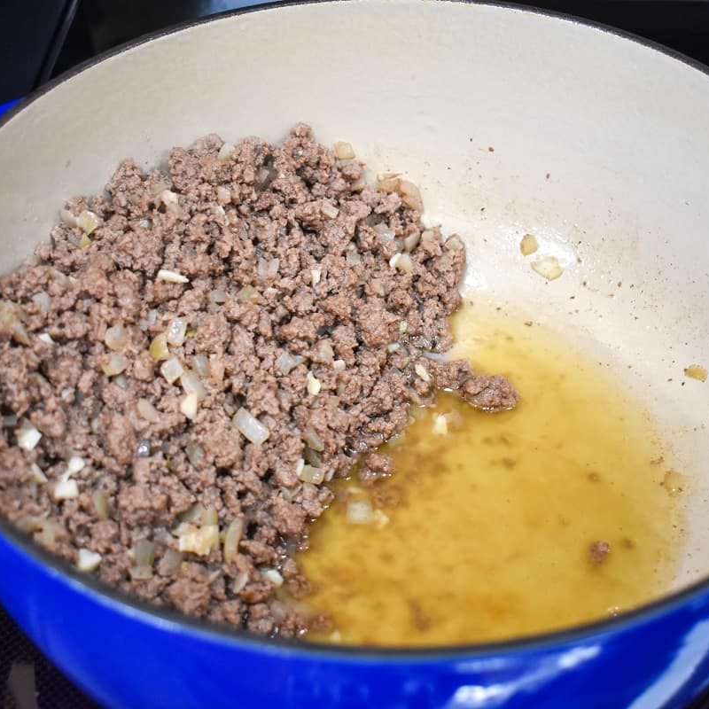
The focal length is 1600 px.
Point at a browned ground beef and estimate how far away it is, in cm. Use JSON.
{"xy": [245, 337], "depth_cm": 47.4}
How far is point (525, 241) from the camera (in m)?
0.536
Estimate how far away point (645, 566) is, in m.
0.457
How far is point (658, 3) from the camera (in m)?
0.548
